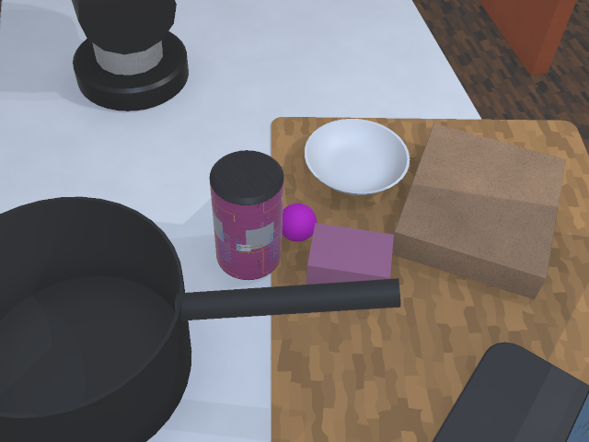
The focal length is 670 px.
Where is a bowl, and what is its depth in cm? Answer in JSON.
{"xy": [356, 157], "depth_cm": 77.9}
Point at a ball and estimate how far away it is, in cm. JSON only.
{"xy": [298, 222], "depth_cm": 67.3}
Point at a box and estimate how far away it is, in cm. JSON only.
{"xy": [482, 211], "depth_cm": 68.8}
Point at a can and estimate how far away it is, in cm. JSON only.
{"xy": [248, 213], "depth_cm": 58.6}
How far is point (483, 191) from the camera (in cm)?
70.5
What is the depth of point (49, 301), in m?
0.643
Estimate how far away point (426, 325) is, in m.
0.644
